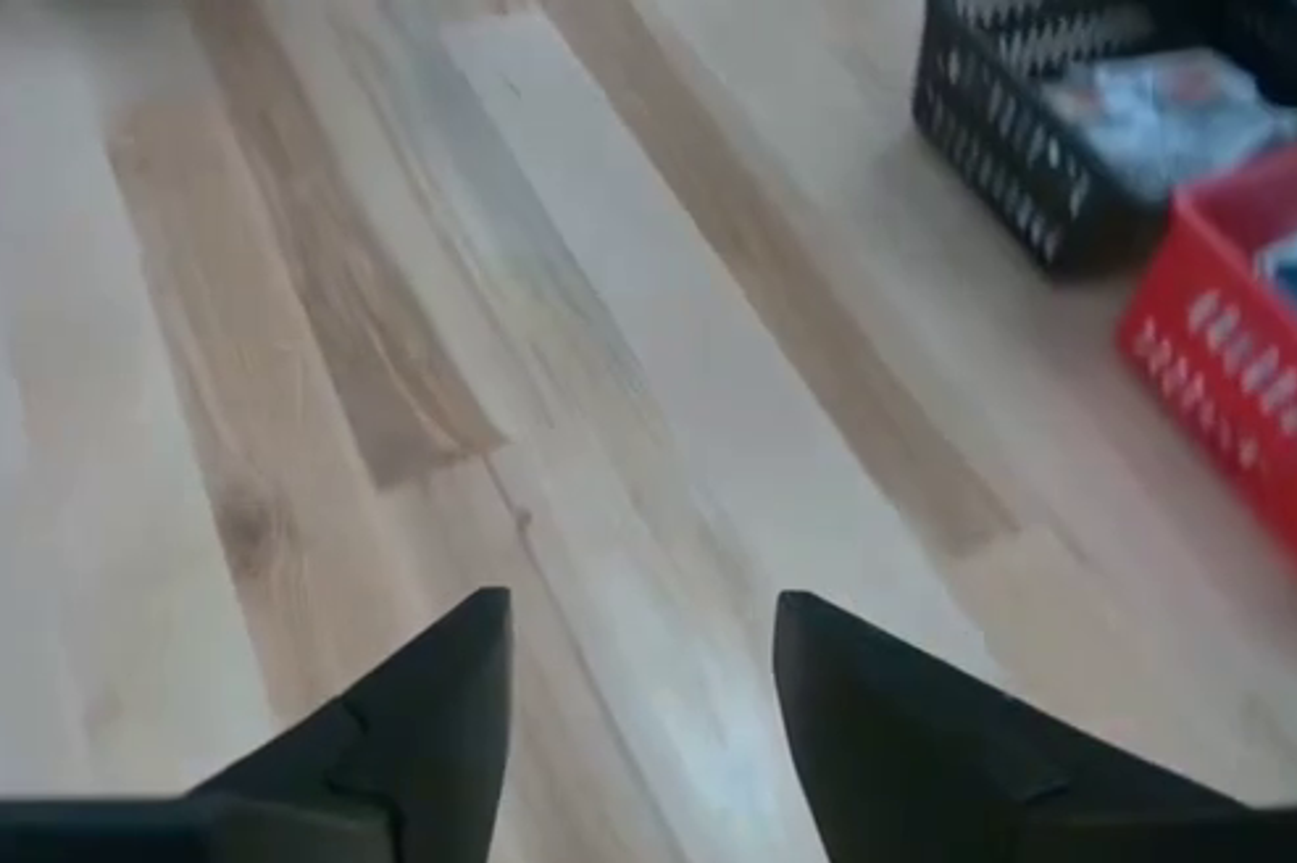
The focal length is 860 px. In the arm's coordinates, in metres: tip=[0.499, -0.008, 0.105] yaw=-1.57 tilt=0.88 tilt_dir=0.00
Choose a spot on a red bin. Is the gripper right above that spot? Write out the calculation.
Red bin: at (1295, 424)
Where the gripper would land: (607, 785)
Error right in the picture ~ 0.176 m
Error up in the picture ~ 0.082 m
Picture right, in the arm's axes = (cos(yaw), sin(yaw)) = (cos(-1.57), sin(-1.57)) = (0.001, -1.000)
Picture up, in the arm's axes = (-sin(yaw), cos(yaw)) = (1.000, 0.001)
Move = error right * picture right + error up * picture up = 0.176 * (0.001, -1.000) + 0.082 * (1.000, 0.001) = (0.082, -0.176) m
New position = tip + move = (0.499, -0.008) + (0.082, -0.176) = (0.581, -0.184) m
Distance to move = sqrt(0.082**2 + (-0.176)**2) = 0.194 m
Lined up (within 0.02 m)? 0.194 >= 0.02, so no
